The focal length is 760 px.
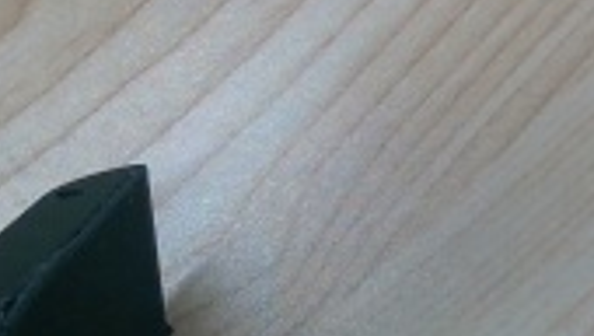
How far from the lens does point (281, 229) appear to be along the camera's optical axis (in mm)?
110

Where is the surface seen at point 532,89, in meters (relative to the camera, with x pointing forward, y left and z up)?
(0.116, -0.037, 0.012)

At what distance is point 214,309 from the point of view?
4.16 inches

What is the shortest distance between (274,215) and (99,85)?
0.037 metres

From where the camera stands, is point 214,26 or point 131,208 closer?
point 131,208

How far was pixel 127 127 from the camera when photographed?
0.397ft

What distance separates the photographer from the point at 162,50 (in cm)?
12.7

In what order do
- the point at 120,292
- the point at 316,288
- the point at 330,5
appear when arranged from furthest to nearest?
1. the point at 330,5
2. the point at 316,288
3. the point at 120,292

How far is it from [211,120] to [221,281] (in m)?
0.026

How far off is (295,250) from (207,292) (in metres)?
0.013

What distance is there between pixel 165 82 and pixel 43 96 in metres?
0.019

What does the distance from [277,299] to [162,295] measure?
0.015 meters

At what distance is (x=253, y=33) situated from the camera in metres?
0.127

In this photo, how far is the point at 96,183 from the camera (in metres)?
0.089

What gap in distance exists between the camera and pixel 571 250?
0.103 m

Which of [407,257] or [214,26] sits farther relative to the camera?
[214,26]

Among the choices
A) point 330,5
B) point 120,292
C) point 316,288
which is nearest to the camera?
point 120,292

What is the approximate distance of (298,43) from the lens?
0.409ft

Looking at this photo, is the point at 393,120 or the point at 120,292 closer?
the point at 120,292

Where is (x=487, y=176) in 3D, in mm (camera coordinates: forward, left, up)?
(110, -28, -1)

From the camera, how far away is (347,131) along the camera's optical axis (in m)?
0.116

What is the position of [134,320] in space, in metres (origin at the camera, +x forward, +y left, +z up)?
(0.086, 0.018, -0.017)
